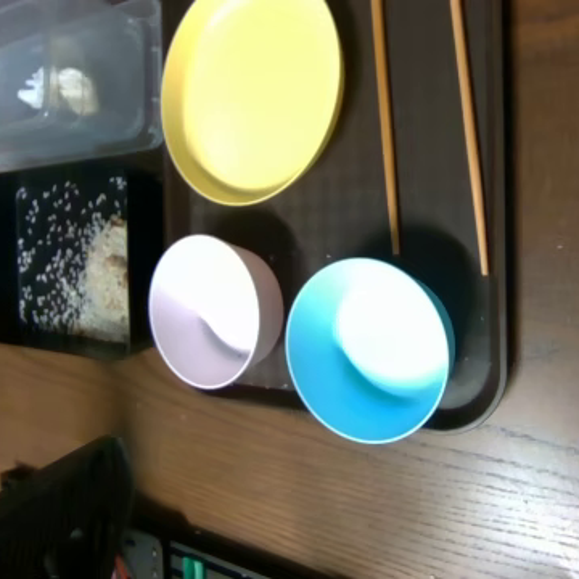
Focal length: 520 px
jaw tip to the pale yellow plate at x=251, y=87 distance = 39.3cm
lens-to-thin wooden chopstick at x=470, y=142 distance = 33.5cm
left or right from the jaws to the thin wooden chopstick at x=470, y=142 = right
